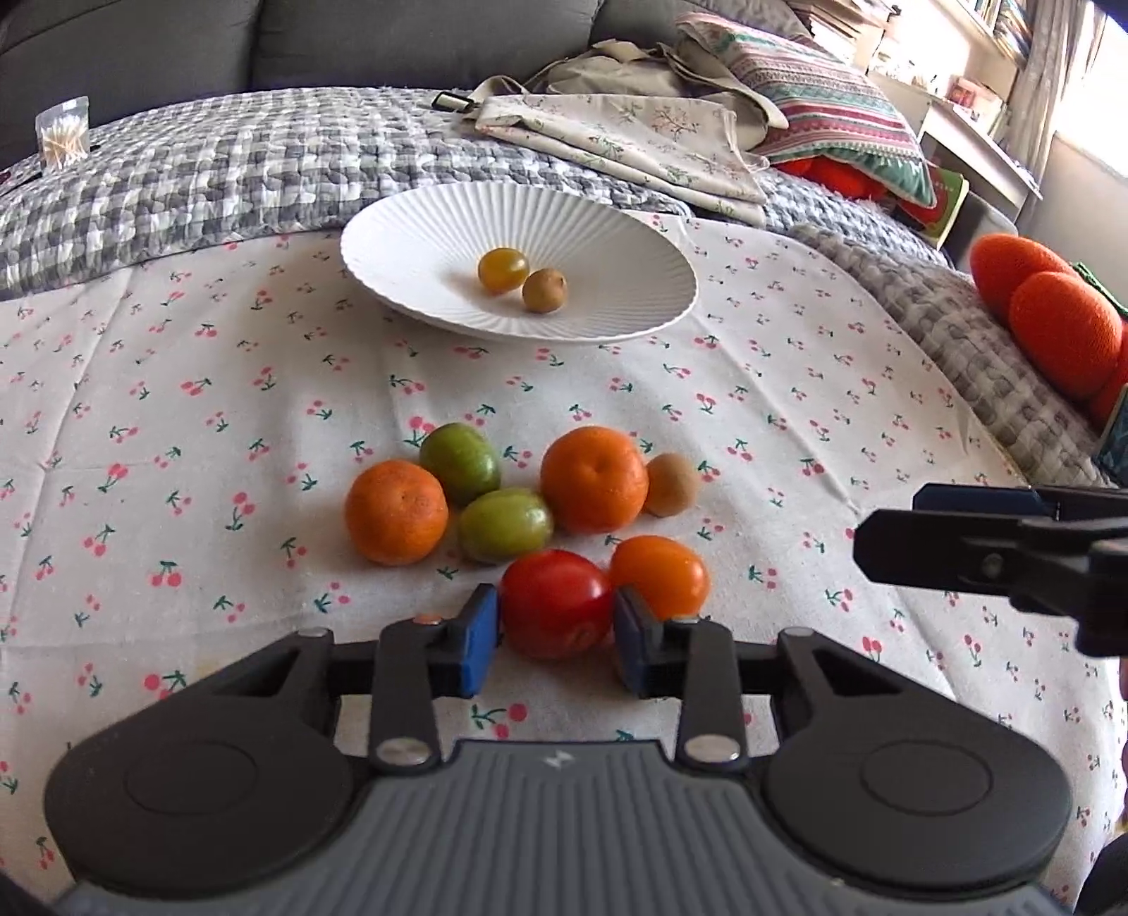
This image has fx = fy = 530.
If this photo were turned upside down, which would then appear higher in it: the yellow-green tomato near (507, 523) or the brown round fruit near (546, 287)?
the yellow-green tomato
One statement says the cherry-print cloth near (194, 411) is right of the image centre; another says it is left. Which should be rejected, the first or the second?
the first
